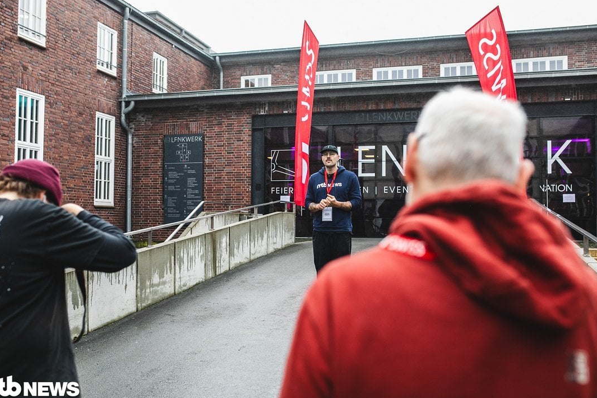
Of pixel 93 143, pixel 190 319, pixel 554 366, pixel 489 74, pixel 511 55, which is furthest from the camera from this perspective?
pixel 511 55

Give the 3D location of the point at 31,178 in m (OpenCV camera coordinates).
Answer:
(-1.16, -0.09, 2.33)

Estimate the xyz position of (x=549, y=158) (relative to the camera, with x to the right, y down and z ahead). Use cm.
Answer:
(662, -107, 1440)

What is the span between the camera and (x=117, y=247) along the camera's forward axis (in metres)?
2.39

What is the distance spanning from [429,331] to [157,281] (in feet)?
25.5

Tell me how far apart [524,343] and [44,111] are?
1524cm

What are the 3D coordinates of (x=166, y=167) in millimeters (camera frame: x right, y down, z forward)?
(-4207, -1007, 17152)

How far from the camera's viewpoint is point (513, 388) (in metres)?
1.04

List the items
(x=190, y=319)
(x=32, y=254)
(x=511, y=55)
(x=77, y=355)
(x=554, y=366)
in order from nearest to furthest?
(x=554, y=366) → (x=32, y=254) → (x=77, y=355) → (x=190, y=319) → (x=511, y=55)

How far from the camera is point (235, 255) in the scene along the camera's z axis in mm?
10945

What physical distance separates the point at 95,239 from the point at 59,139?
1378 cm

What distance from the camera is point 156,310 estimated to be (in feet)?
25.9

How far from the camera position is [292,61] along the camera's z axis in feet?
75.6

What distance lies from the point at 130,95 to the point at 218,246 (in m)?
8.99

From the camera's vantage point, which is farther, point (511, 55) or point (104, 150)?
point (511, 55)

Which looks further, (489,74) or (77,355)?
(489,74)

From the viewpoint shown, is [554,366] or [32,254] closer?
[554,366]

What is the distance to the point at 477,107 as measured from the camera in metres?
1.15

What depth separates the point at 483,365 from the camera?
1043 mm

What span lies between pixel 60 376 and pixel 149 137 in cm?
1572

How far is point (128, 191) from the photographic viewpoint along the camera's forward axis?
17286 mm

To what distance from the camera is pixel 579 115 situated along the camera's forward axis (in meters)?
14.3

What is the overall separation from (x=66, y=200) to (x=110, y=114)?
3558 mm
